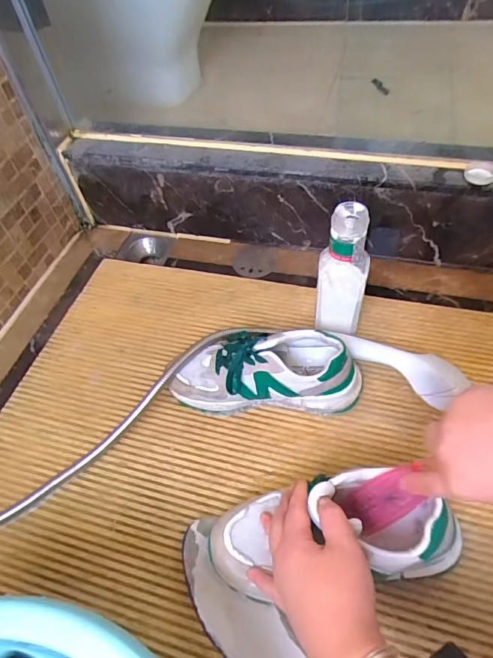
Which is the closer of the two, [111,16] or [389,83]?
[111,16]

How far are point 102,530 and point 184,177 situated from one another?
512mm

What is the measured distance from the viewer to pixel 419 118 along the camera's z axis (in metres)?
1.085

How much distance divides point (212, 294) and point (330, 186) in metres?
0.242

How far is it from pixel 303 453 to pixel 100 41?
1041mm

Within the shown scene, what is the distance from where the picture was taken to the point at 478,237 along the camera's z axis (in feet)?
2.057

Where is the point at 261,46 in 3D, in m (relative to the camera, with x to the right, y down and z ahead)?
(0.044, -0.852, 1.257)

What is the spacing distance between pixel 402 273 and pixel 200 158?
0.373 meters

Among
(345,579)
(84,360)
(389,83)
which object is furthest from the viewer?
(389,83)

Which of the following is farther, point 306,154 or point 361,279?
point 306,154

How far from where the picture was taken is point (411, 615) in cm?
39.8

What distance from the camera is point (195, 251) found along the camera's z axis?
75.9 centimetres

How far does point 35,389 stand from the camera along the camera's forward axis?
0.578 metres

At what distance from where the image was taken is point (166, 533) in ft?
1.504

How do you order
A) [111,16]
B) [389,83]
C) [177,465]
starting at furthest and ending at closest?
[389,83], [111,16], [177,465]

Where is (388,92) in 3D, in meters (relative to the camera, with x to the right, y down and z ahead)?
(0.365, -0.607, 1.072)

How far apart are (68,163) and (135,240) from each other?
163 mm

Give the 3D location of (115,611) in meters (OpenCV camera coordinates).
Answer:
(-0.130, 0.280, 0.413)

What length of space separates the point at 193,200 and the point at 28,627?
1.945ft

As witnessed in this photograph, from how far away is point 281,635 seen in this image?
0.390 m

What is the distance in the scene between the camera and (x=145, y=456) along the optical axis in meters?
0.511

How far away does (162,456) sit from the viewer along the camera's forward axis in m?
0.509

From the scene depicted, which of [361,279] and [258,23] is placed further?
[258,23]
